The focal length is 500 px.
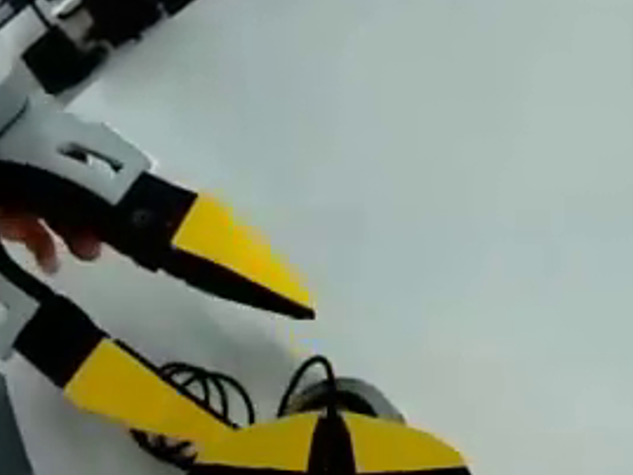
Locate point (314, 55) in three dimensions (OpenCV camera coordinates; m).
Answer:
(-0.002, -0.132, 0.346)

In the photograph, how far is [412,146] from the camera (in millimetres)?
241

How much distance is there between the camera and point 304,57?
13.81 inches

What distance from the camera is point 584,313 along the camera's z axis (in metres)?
0.152

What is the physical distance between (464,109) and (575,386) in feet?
0.504

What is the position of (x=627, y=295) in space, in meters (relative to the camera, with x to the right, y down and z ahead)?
(0.106, 0.023, 0.148)

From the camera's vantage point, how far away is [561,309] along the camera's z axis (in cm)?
15.7

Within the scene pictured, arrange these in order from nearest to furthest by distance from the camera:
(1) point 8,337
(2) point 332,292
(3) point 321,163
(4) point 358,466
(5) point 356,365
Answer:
(4) point 358,466 → (1) point 8,337 → (5) point 356,365 → (2) point 332,292 → (3) point 321,163

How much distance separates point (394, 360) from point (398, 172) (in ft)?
0.315

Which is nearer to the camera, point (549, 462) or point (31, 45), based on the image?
point (549, 462)

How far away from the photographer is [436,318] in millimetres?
178

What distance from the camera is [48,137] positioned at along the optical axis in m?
0.154

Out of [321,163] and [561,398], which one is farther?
[321,163]

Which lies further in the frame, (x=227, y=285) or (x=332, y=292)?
(x=332, y=292)

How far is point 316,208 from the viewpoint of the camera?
0.794ft

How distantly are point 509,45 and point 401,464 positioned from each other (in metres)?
0.251

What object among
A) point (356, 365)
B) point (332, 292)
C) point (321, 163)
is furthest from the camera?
point (321, 163)

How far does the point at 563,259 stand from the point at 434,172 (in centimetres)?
7.7

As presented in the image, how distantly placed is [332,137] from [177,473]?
189 mm

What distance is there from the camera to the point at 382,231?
0.215 metres

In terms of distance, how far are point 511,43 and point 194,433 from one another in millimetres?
260

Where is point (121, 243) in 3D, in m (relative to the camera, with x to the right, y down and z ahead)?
(-0.064, 0.003, 0.155)

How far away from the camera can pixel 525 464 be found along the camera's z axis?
0.132 meters
